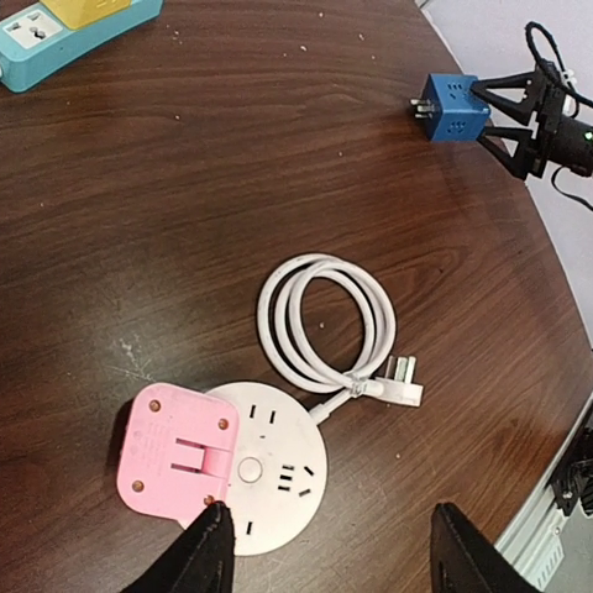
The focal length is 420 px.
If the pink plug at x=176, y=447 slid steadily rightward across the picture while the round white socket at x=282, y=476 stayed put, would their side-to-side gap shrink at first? yes
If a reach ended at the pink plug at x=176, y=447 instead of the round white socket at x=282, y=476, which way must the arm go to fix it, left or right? right
